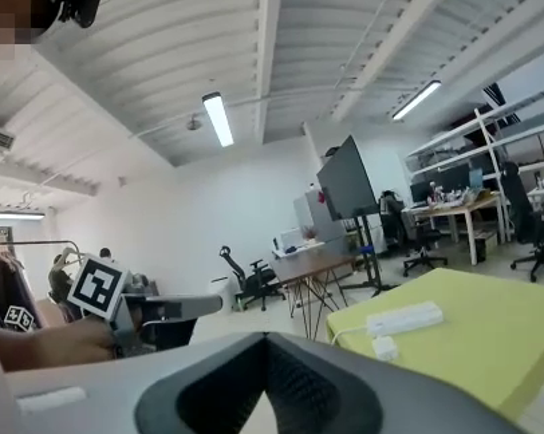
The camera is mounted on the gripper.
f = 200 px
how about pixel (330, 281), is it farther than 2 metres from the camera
yep
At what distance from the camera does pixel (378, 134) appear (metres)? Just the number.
3.81
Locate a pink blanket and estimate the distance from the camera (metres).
no pink blanket in view
